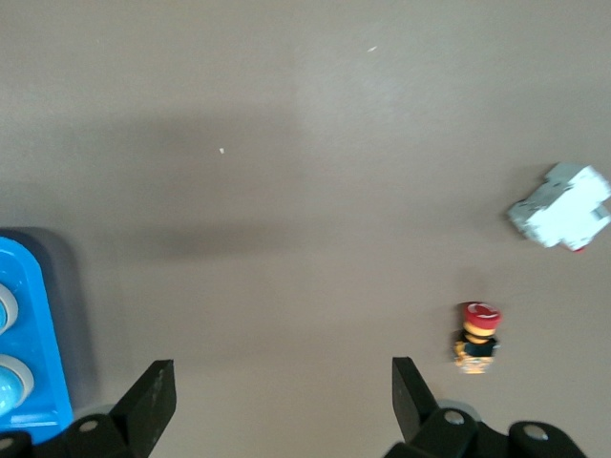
**Find the left/right offset of the white block near (560, 205) relative to the tips of the gripper.**
26.1 cm right

**What's the image-vertical offset of the white block near (560, 205) from the gripper's line in the wrist camera?**
6.1 cm up

